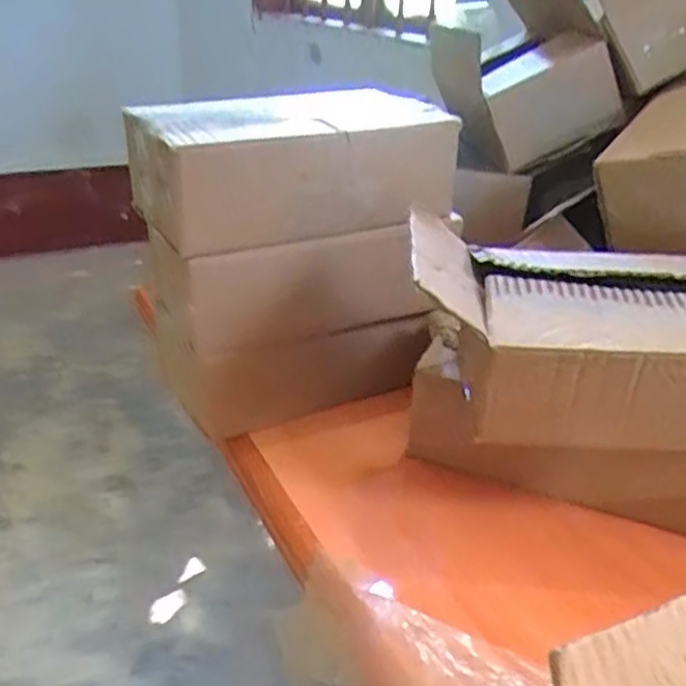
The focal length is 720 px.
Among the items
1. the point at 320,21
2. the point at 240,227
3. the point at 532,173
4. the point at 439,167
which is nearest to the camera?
the point at 240,227

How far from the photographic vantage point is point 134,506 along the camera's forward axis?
1.489 metres

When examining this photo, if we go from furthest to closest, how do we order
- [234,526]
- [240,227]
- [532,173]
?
[234,526]
[532,173]
[240,227]

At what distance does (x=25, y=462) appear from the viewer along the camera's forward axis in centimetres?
157.9

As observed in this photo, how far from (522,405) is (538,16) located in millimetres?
497

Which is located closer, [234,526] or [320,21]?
[234,526]

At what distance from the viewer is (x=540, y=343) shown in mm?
380

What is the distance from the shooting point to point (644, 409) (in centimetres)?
40.6

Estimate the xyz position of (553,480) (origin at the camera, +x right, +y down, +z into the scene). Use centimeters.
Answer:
(13.4, 8.7, 45.7)

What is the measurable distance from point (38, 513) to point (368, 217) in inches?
48.35

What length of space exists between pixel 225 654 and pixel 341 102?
97.3 cm

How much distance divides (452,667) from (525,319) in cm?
18.3

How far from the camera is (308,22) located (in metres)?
1.762

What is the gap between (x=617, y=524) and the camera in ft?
1.509

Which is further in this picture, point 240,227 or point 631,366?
point 240,227

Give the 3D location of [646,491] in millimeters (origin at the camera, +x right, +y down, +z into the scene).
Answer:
(188, 92, 447)

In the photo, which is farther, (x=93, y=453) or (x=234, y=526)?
(x=93, y=453)

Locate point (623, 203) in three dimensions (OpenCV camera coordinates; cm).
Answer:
(20.6, -10.2, 53.1)

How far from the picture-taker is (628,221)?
53.7 cm

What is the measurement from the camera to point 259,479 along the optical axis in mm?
493

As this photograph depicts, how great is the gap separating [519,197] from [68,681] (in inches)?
39.84

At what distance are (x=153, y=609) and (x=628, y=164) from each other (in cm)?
109.6

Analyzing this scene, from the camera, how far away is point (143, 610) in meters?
1.263
